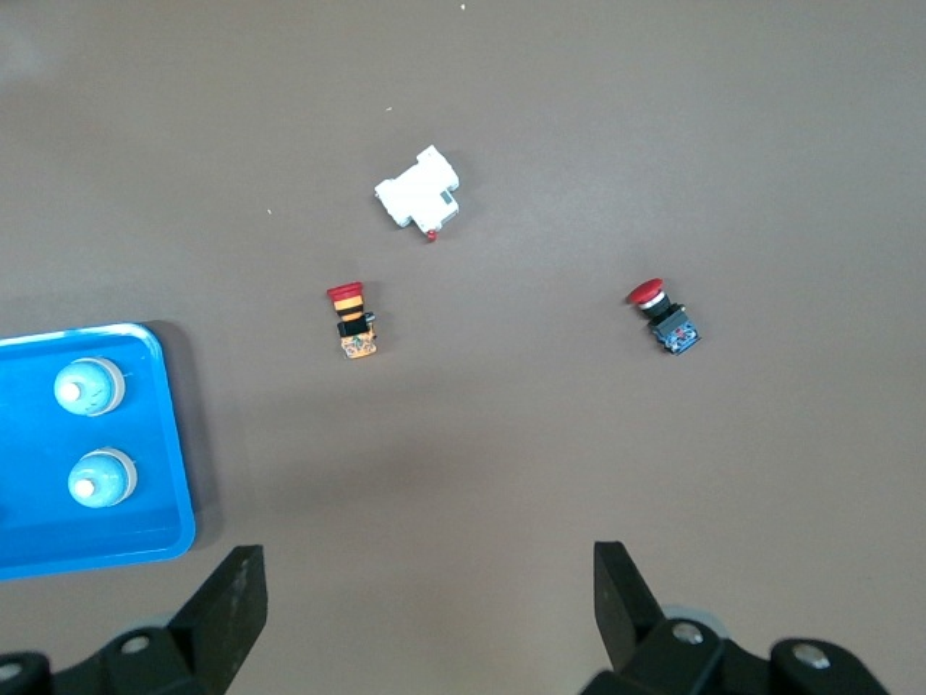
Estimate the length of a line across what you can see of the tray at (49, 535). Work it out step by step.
True size ~ 26.2 cm
Edge pixels: (71, 330), (99, 566)
Size in the image = sqrt((99 - 71)**2 + (566 - 330)**2) = 238 px
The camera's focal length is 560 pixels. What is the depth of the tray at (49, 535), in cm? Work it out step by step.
Distance = focal length * true size / size in the image = 560 * 26.2 / 238 = 61.6 cm
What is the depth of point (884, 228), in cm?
59.1
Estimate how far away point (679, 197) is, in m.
0.59
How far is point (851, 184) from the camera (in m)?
0.59
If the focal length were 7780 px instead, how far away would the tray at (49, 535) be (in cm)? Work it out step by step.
Distance = focal length * true size / size in the image = 7780 * 26.2 / 238 = 856.5 cm
